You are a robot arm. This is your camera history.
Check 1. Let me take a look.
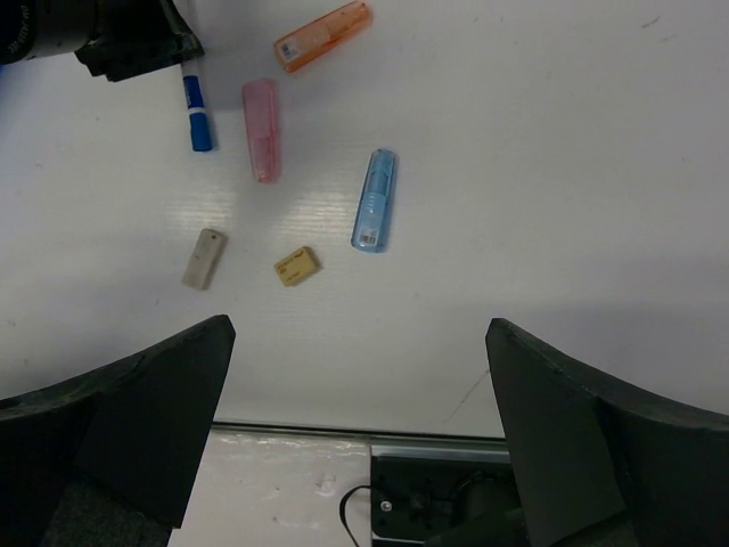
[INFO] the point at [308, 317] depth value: 0.394 meters
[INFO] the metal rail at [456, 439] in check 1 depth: 0.387 meters
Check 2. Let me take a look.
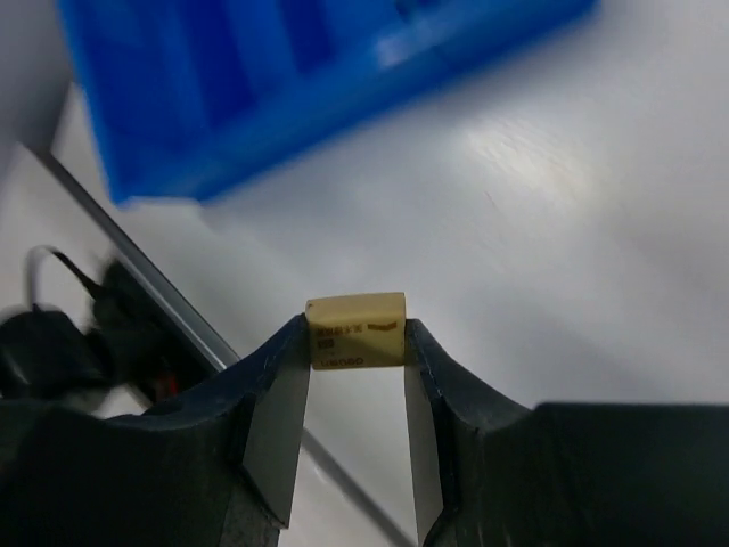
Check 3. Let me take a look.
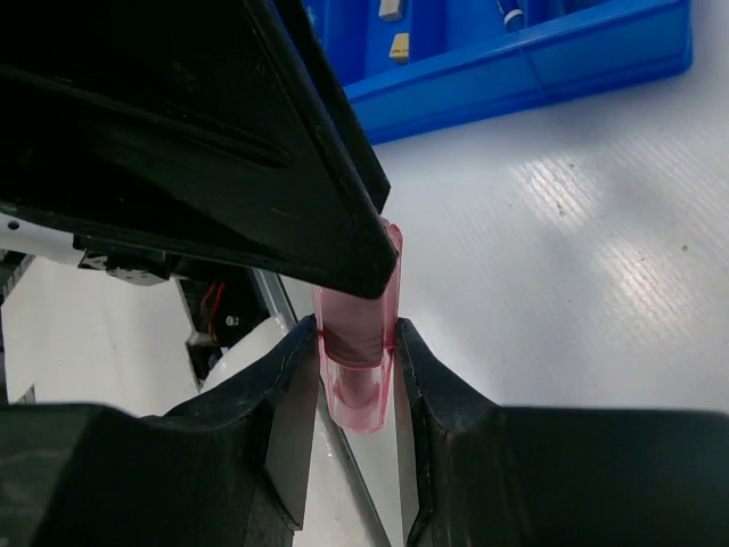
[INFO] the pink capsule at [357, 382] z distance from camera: 0.150 meters
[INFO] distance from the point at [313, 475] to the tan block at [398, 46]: 0.374 meters
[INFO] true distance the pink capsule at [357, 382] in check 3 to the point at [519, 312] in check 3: 0.192 meters
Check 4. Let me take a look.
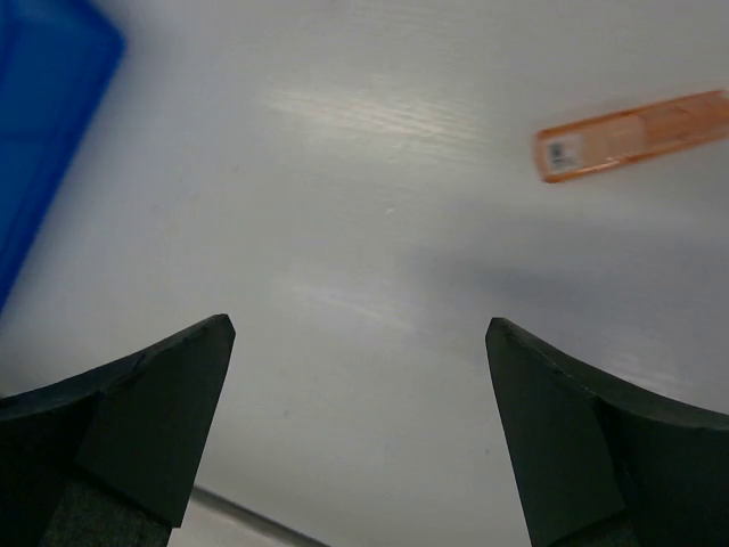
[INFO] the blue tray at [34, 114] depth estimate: 0.281 meters
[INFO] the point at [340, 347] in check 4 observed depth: 0.300 meters
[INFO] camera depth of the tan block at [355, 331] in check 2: 0.135 meters
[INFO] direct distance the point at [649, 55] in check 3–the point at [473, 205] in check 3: 0.142 meters
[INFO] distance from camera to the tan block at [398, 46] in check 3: 0.385 meters
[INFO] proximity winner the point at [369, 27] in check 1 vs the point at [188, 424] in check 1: The point at [188, 424] in check 1
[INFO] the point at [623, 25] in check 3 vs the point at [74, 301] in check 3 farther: The point at [74, 301] in check 3
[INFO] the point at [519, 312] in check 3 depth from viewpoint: 0.310 meters
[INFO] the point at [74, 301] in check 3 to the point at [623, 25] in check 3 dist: 0.758 meters
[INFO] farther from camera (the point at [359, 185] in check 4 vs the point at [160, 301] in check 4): The point at [160, 301] in check 4
